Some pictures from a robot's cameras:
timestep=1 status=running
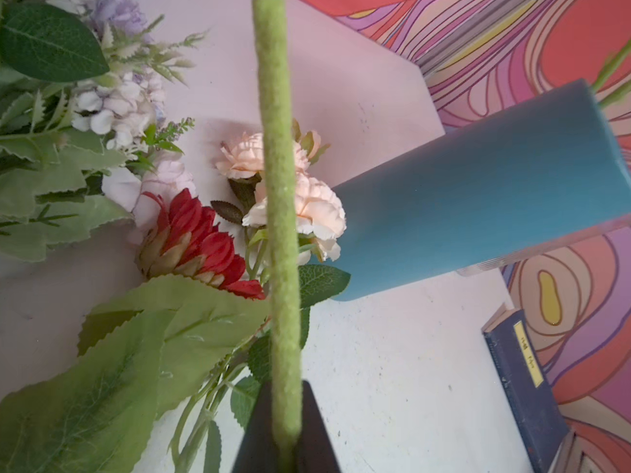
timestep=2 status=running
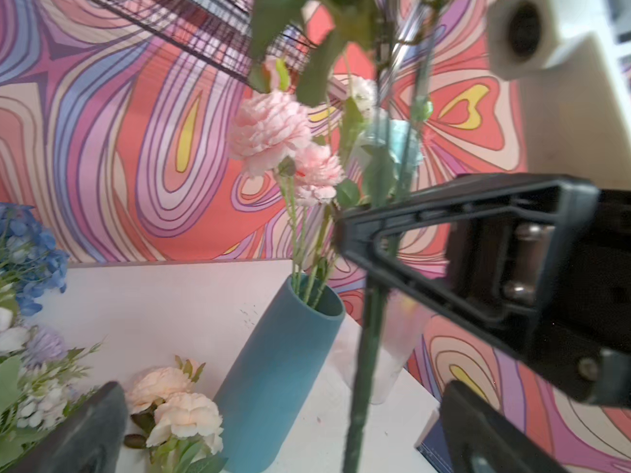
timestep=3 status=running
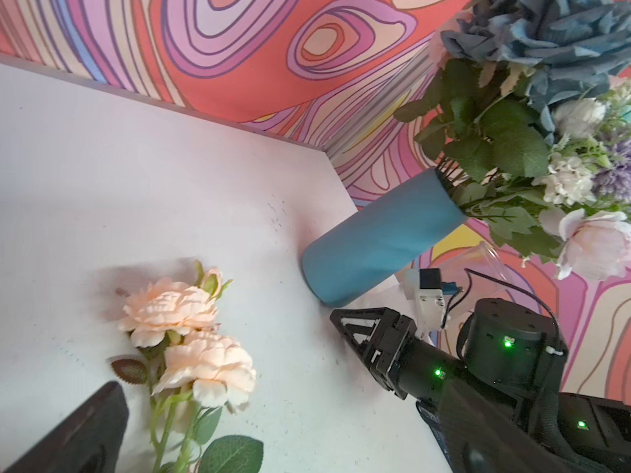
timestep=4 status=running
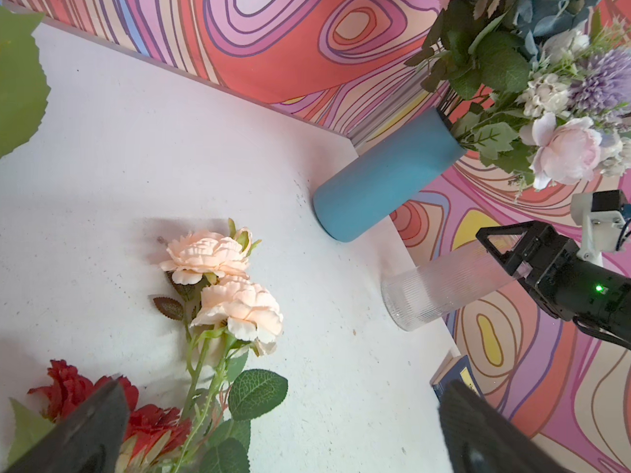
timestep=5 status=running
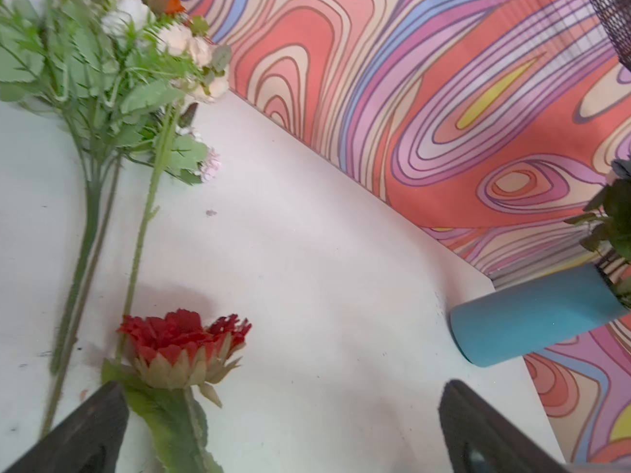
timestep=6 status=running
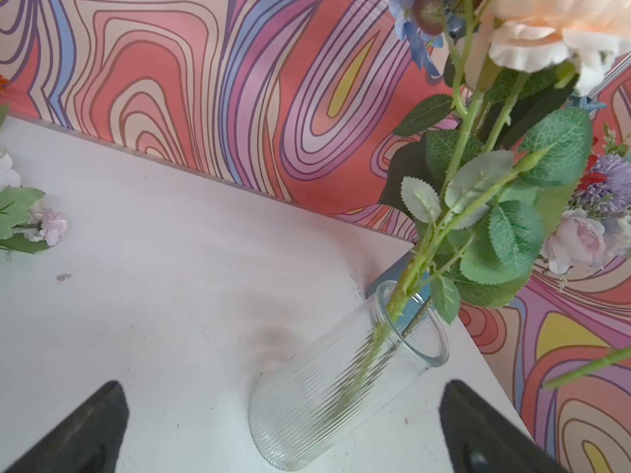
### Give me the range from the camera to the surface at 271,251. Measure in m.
0.528

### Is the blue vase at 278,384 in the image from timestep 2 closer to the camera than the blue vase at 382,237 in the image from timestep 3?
Yes

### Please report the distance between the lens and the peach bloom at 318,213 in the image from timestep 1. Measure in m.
0.227

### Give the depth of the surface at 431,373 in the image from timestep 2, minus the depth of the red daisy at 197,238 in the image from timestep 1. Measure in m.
0.615

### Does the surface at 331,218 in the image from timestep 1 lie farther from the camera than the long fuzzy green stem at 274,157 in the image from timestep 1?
Yes

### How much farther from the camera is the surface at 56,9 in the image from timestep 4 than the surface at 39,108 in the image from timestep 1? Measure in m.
0.203

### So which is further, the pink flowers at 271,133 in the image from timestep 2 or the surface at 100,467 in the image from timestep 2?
pink flowers at 271,133 in the image from timestep 2

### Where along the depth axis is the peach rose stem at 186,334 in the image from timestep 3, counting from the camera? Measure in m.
0.236

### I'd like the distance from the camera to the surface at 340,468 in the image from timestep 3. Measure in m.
0.356

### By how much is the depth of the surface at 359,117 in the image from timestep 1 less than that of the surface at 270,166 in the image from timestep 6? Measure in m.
0.160

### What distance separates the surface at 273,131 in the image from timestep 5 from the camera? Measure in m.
0.505

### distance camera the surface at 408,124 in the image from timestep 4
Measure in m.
0.437

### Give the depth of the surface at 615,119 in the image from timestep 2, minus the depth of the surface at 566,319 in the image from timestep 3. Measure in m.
-0.493

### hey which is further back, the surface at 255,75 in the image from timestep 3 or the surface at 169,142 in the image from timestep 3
surface at 255,75 in the image from timestep 3

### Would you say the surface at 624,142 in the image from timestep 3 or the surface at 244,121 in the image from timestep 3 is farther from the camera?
surface at 244,121 in the image from timestep 3

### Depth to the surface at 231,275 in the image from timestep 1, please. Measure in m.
0.166

